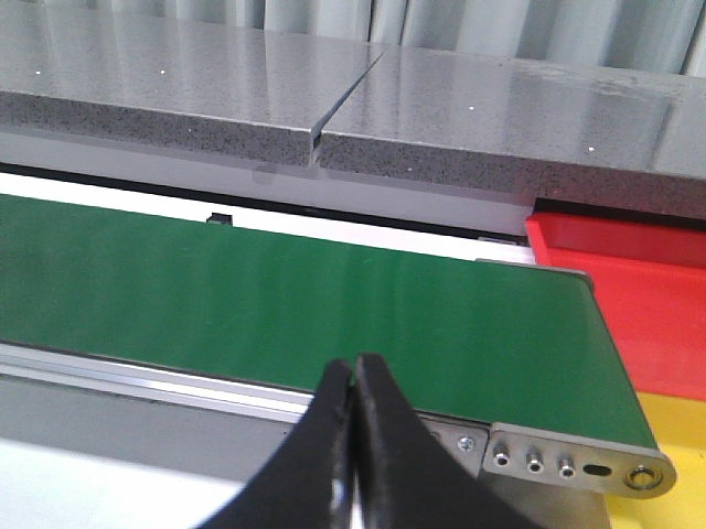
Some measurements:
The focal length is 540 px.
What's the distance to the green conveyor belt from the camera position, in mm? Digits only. 299
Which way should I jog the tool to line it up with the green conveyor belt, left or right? right
